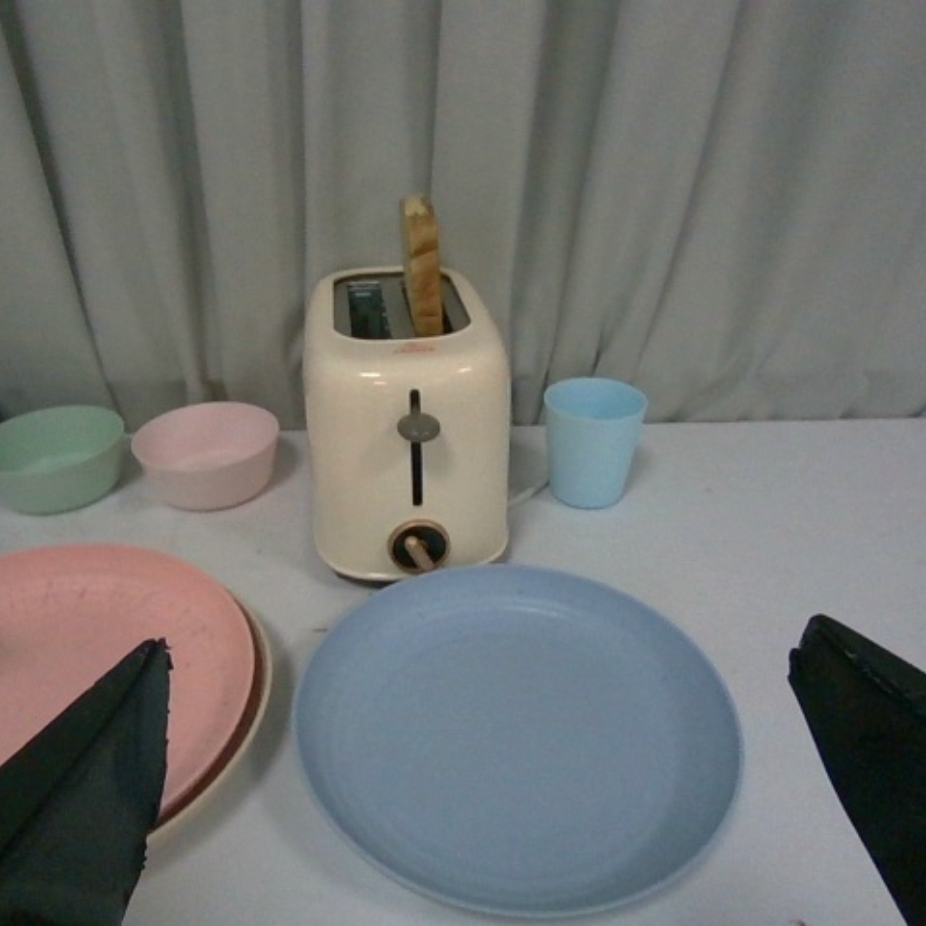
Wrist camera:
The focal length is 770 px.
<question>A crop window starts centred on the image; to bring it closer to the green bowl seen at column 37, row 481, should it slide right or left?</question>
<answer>left</answer>
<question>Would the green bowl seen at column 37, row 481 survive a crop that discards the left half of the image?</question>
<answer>no</answer>
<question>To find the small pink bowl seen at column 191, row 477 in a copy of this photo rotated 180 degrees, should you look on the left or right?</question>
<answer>right</answer>
